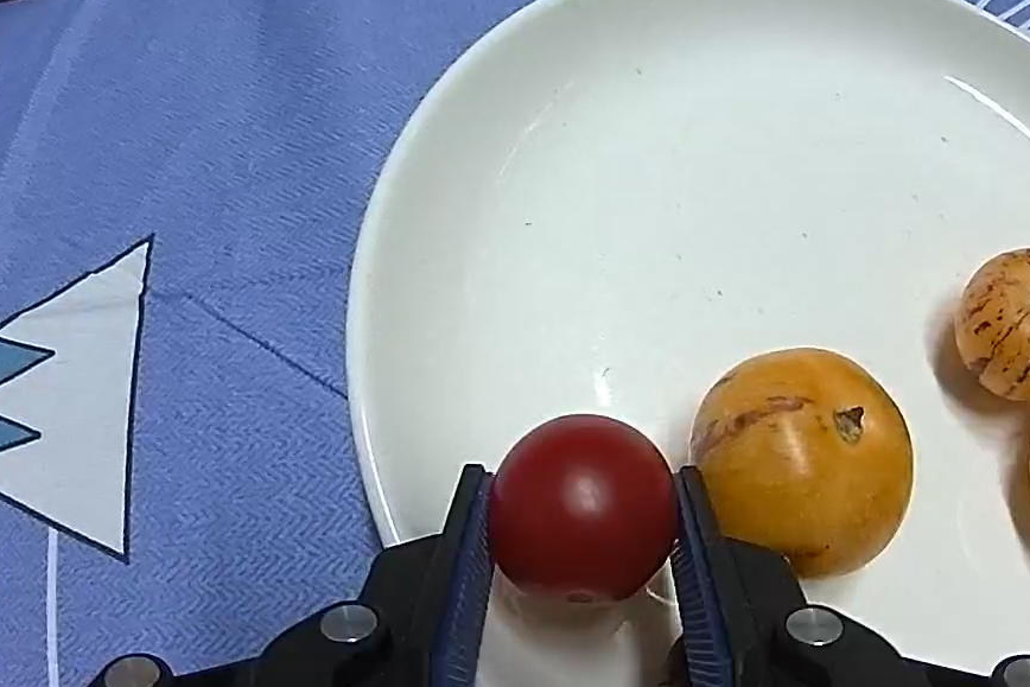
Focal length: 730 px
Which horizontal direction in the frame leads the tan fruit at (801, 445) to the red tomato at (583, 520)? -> left
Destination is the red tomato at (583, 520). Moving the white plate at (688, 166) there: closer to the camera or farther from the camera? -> closer
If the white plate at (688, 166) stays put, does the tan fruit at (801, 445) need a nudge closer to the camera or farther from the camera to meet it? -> farther
